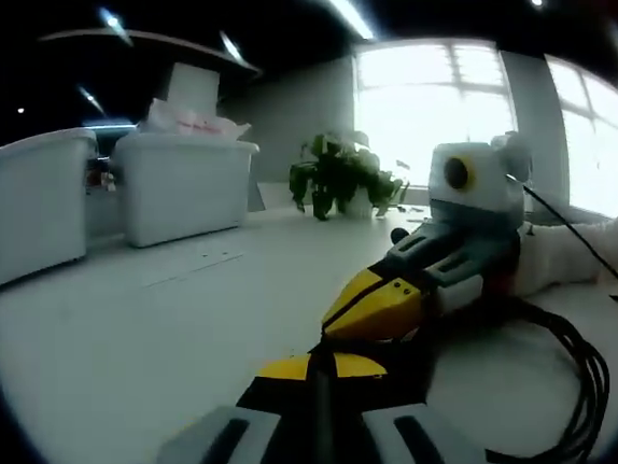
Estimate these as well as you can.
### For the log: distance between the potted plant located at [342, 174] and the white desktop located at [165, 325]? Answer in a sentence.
The potted plant located at [342, 174] and the white desktop located at [165, 325] sit about 26 in from each other.

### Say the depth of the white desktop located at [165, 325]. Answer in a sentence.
The white desktop located at [165, 325] sits 6 in from the camera.

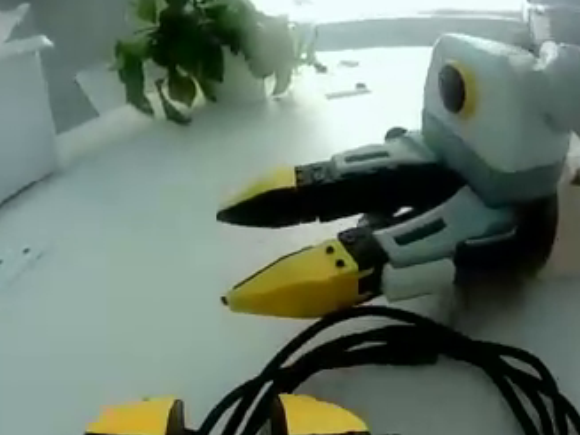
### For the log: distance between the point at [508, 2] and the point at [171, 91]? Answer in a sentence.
The point at [508, 2] and the point at [171, 91] sit about 79 in from each other.

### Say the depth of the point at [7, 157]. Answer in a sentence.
The point at [7, 157] sits 18 in from the camera.

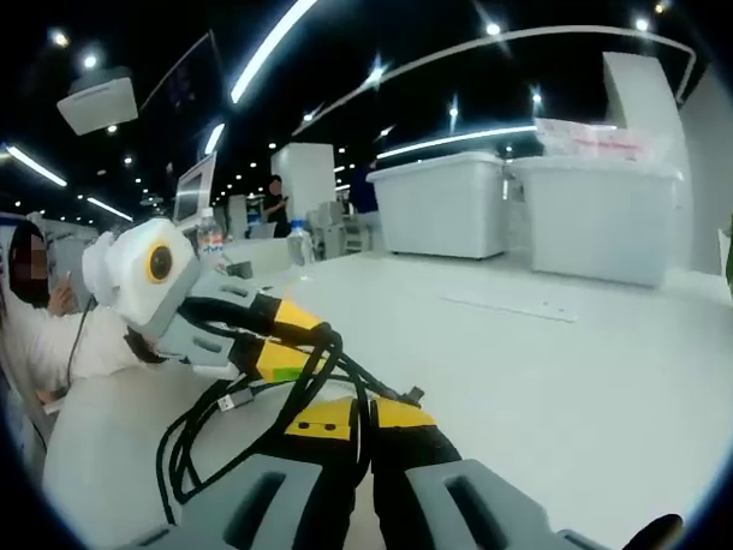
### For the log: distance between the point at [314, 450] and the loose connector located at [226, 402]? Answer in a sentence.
The point at [314, 450] and the loose connector located at [226, 402] sit about 6 in from each other.

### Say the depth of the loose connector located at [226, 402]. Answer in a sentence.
The loose connector located at [226, 402] sits 6 in from the camera.

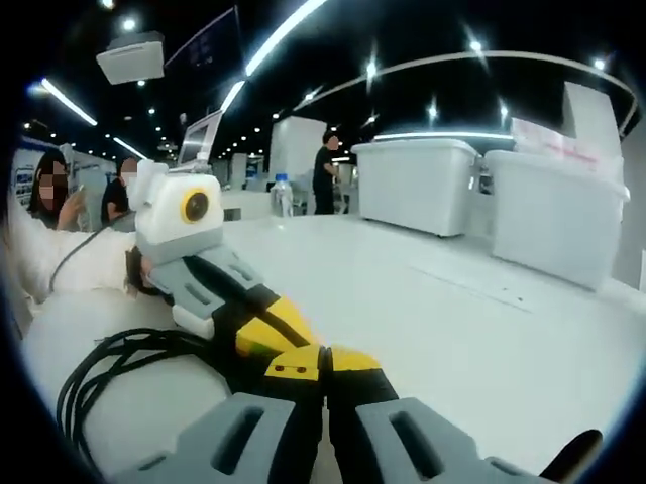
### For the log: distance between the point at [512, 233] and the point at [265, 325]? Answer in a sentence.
The point at [512, 233] and the point at [265, 325] sit about 20 in from each other.

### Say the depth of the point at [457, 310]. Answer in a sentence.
The point at [457, 310] sits 8 in from the camera.

